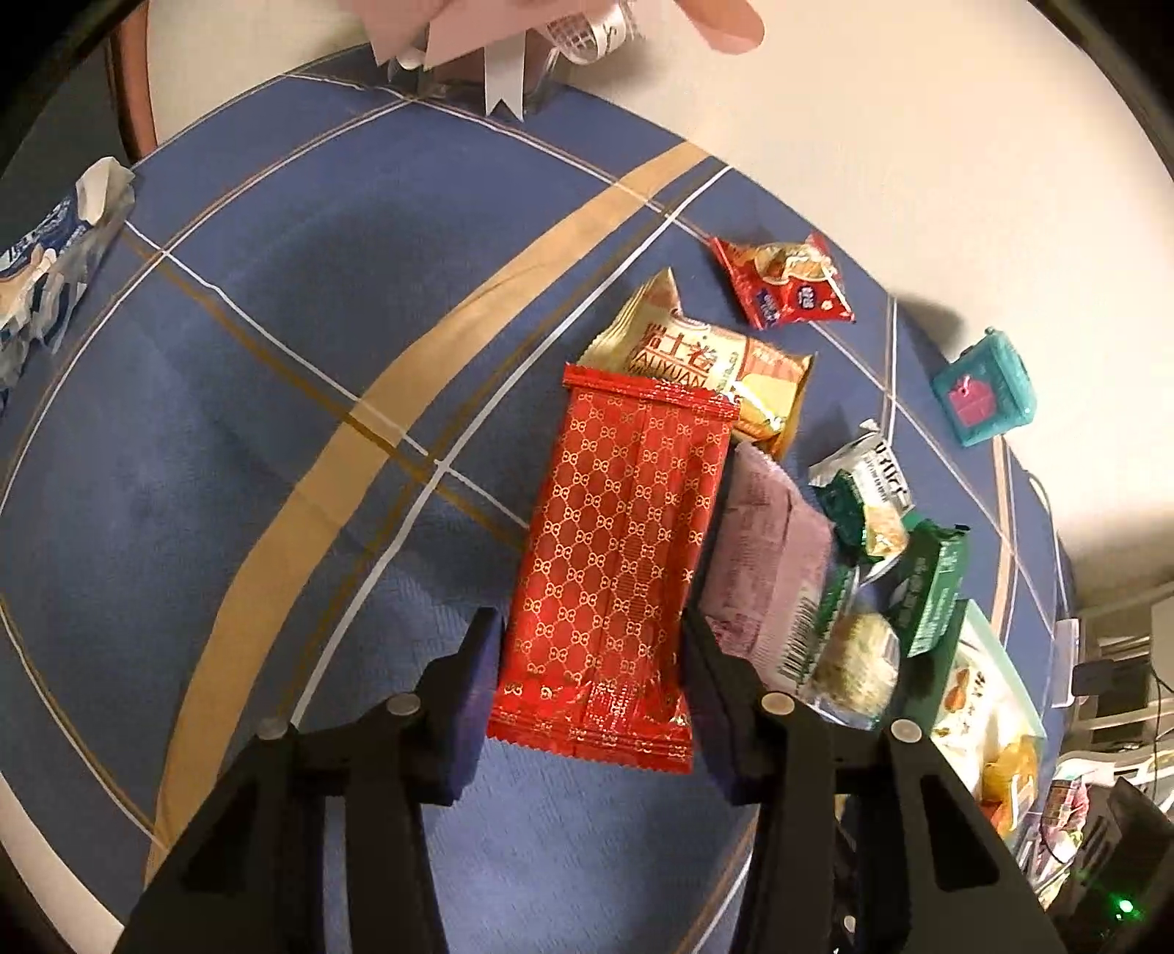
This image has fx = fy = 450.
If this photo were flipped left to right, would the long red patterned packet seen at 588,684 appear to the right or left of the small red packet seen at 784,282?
Right.
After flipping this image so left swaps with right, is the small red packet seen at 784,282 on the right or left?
Left.
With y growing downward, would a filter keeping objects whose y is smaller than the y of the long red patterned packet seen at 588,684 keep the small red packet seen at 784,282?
Yes.
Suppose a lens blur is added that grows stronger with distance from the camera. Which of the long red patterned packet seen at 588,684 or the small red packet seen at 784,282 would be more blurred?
The small red packet.
